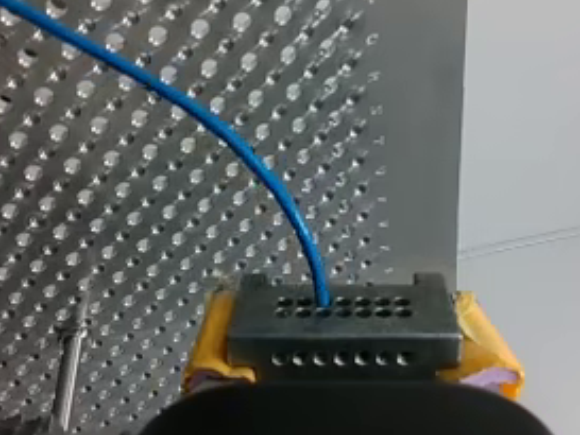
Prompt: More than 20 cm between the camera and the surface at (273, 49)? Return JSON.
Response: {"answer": true}

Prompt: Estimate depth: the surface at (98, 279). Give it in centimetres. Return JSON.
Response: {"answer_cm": 39.3}

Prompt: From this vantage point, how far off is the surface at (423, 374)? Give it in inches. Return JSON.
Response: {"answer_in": 4.4}

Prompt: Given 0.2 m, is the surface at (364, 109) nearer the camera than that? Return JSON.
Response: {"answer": false}

